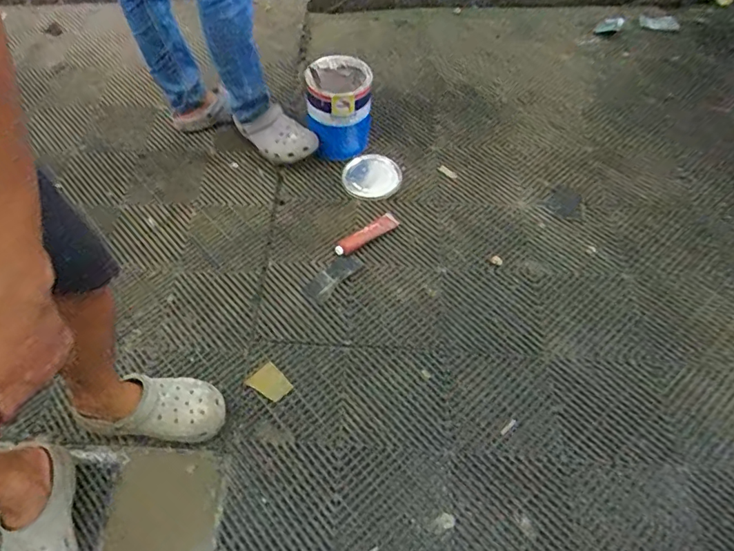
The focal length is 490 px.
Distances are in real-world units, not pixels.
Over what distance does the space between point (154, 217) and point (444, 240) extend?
2.394ft

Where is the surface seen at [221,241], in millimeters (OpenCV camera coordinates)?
(-362, -85, 1204)

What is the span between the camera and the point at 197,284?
1137 millimetres

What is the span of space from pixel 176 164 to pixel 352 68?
21.48 inches

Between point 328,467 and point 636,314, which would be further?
point 636,314

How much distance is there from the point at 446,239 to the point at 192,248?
0.617 meters

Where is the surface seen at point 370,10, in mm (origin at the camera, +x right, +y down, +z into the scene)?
(10, -813, 1522)

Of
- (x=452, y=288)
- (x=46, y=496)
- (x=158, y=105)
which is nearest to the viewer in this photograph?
(x=46, y=496)

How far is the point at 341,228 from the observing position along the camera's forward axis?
121.5 centimetres

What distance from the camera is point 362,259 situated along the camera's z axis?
115.1cm

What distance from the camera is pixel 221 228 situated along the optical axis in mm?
1227

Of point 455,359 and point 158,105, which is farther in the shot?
point 158,105

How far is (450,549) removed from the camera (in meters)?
0.841

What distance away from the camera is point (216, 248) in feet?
3.902

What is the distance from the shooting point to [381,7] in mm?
1507

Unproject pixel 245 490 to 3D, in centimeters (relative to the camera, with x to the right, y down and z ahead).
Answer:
(-22.0, 39.1, 88.7)

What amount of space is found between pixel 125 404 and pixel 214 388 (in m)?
0.161

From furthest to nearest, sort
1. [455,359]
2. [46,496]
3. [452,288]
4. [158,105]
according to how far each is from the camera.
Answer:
[158,105] → [452,288] → [455,359] → [46,496]

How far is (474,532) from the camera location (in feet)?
2.820

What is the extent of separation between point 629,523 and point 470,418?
296mm

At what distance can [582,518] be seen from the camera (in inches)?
34.10

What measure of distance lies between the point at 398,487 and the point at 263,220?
699mm

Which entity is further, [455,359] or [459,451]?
[455,359]
